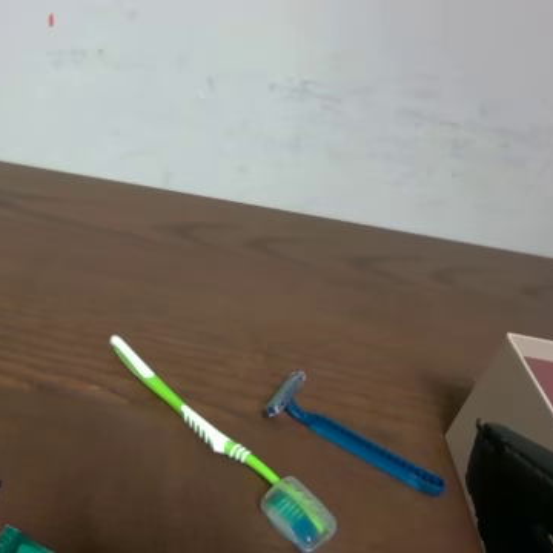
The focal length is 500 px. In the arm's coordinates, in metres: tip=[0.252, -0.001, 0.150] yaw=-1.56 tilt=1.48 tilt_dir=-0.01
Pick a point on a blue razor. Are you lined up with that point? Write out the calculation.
Blue razor: at (346, 438)
Where the gripper would land, going straight down: below the image
Offset right in the image ≈ 0.114 m
Offset up in the image ≈ 0.156 m
Image right, in the arm's axes = (cos(yaw), sin(yaw)) = (cos(-1.56), sin(-1.56)) = (0.011, -1.000)
Image up, in the arm's axes = (-sin(yaw), cos(yaw)) = (1.000, 0.011)
Move = offset right · image right + offset up · image up = 0.114 · (0.011, -1.000) + 0.156 · (1.000, 0.011) = (0.157, -0.112) m
Target = tip + move = (0.252, -0.001) + (0.157, -0.112) = (0.409, -0.113) m
Distance to move = √(0.157² + (-0.112)²) = 0.193 m
Lined up (within 0.02 m)? 0.193 ≥ 0.02, so no
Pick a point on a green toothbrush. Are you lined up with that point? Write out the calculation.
Green toothbrush: at (298, 513)
Where the gripper would land, going straight down: below the image
Offset right in the image ≈ 0.072 m
Offset up in the image ≈ 0.093 m
Image right, in the arm's axes = (cos(yaw), sin(yaw)) = (cos(-1.56), sin(-1.56)) = (0.011, -1.000)
Image up, in the arm's axes = (-sin(yaw), cos(yaw)) = (1.000, 0.011)
Move = offset right · image right + offset up · image up = 0.072 · (0.011, -1.000) + 0.093 · (1.000, 0.011) = (0.094, -0.071) m
Target = tip + move = (0.252, -0.001) + (0.094, -0.071) = (0.346, -0.072) m
Distance to move = √(0.094² + (-0.071)²) = 0.118 m
Lined up (within 0.02 m)? 0.118 ≥ 0.02, so no
